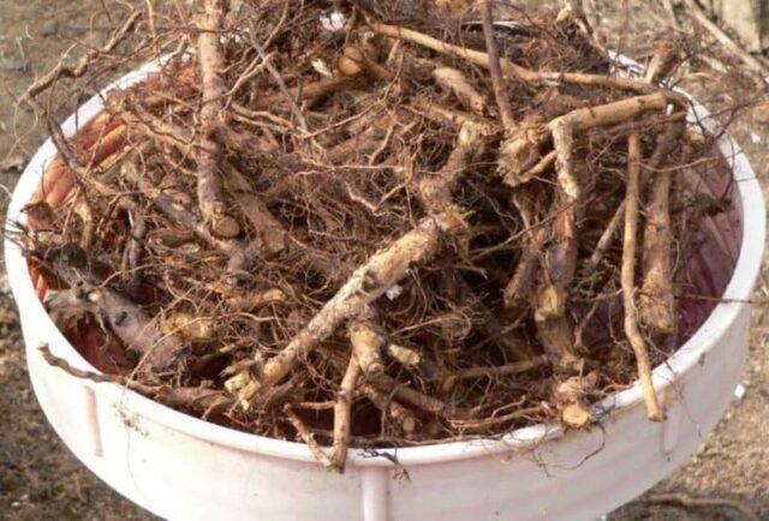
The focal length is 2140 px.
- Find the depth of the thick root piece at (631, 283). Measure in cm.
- approx. 130 centimetres
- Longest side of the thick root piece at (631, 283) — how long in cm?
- approx. 17 centimetres
